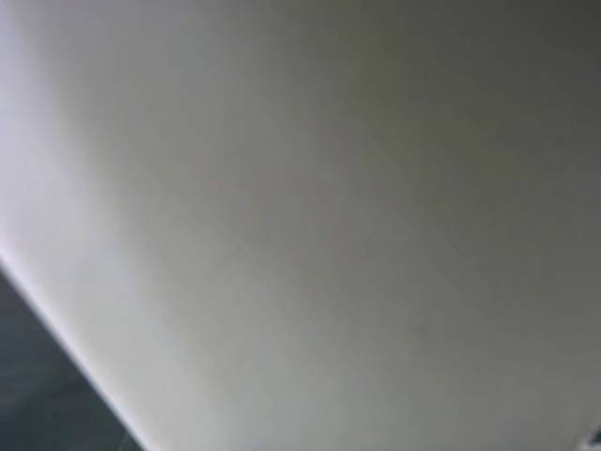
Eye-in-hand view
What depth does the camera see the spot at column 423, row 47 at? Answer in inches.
2.8 inches
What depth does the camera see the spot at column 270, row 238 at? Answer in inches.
3.5 inches
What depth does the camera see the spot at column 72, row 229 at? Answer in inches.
3.7 inches
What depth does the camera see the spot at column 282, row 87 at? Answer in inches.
3.0 inches
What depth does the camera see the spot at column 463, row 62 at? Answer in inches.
2.8 inches
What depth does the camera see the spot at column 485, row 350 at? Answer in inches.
3.7 inches
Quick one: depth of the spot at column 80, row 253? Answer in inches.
3.8 inches
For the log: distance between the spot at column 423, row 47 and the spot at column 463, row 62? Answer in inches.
0.3 inches
